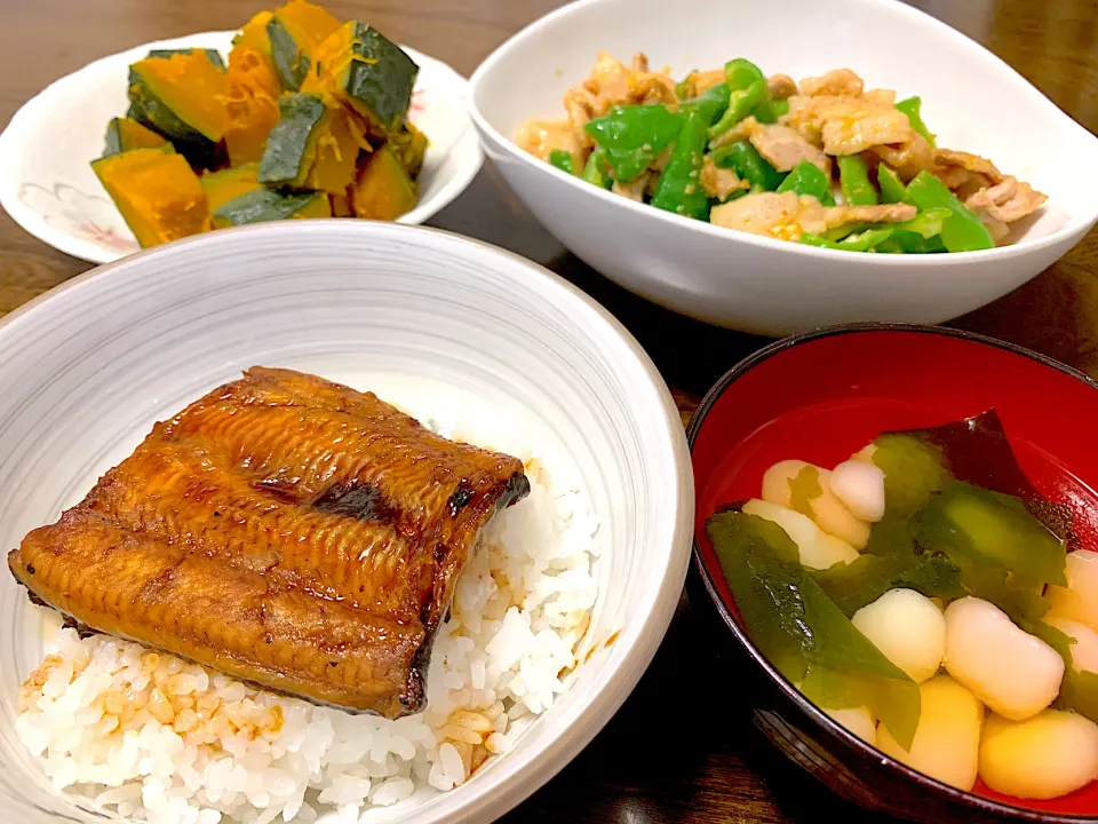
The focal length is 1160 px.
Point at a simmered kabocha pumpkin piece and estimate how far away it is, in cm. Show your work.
Location: (249, 103)
Edge pixels: (246, 163), (253, 46)
Size in pixels = √((253 − 246)² + (163 − 46)²) = 117 px
Real size ≈ 3.7 cm
Depth = focal length × real size ÷ size in pixels = 1160 × 3.7 ÷ 117 = 36.7 cm
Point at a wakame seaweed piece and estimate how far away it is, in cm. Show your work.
Location: (806, 626)
Edge pixels: (710, 516), (912, 738)
Size in pixels = √((912 − 710)² + (738 − 516)²) = 300 px
Real size ≈ 6.2 cm
Depth = focal length × real size ÷ size in pixels = 1160 × 6.2 ÷ 300 = 24.0 cm
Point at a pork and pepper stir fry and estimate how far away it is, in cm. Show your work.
Location: (782, 159)
Edge pixels: (531, 123), (1039, 205)
Size in pixels = √((1039 − 531)² + (205 − 123)²) = 515 px
Real size ≈ 14.6 cm
Depth = focal length × real size ÷ size in pixels = 1160 × 14.6 ÷ 515 = 32.9 cm
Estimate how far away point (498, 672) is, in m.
0.24
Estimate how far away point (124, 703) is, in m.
0.24
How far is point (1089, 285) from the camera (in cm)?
34.6
